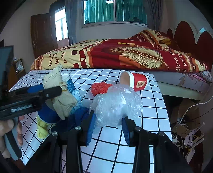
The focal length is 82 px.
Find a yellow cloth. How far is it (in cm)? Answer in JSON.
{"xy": [41, 127], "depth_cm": 13.4}
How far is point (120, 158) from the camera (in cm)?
11.5
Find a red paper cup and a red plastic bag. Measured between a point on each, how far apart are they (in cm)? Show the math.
Red paper cup: pixel (137, 81), depth: about 22.3 cm
Red plastic bag: pixel (100, 86), depth: about 22.9 cm
Offset in the image plane: about 10.8 cm
Depth offset = 22.9 - 22.3 = 0.6 cm
Straight-line distance = sqrt(offset in the image plane^2 + depth offset^2) = sqrt(10.8^2 + 0.6^2) = 10.8 cm
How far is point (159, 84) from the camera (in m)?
0.45
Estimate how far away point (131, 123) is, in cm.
8.9
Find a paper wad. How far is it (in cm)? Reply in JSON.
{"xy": [63, 101], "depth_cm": 14.4}
